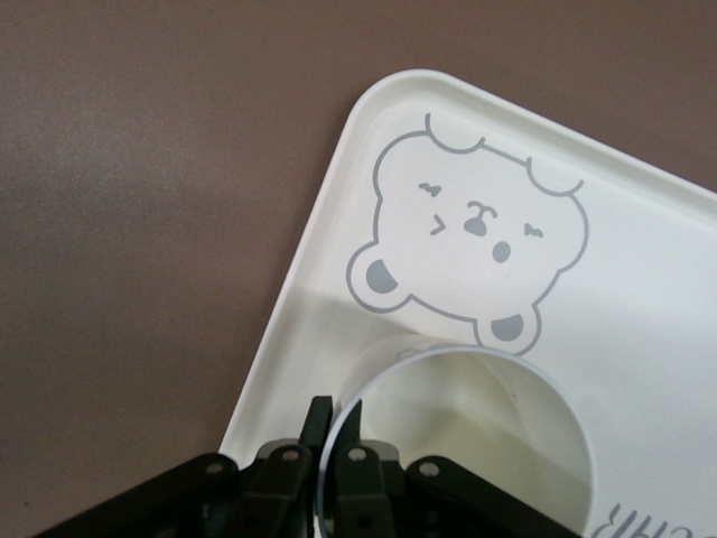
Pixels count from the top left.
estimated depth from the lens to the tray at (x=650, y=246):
20 cm
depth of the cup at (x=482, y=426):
19 cm
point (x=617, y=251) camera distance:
20 cm
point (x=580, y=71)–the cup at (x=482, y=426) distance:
17 cm
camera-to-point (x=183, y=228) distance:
19 cm
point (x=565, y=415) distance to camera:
15 cm
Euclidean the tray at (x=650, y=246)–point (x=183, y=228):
21 cm
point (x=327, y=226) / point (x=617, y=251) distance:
13 cm
